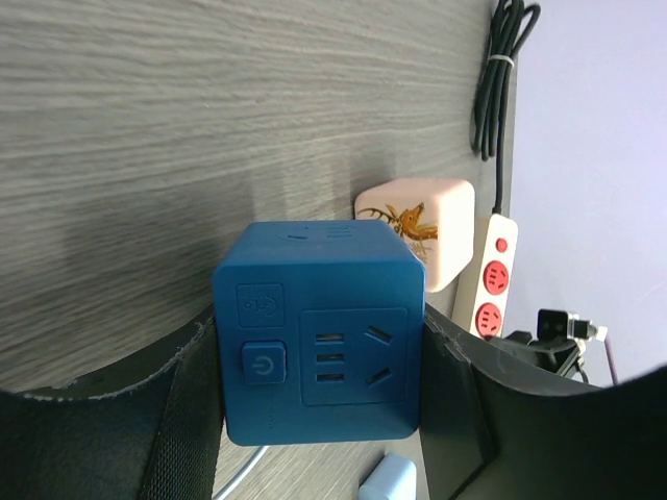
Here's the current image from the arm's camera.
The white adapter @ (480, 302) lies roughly 294 mm from the fingertips.
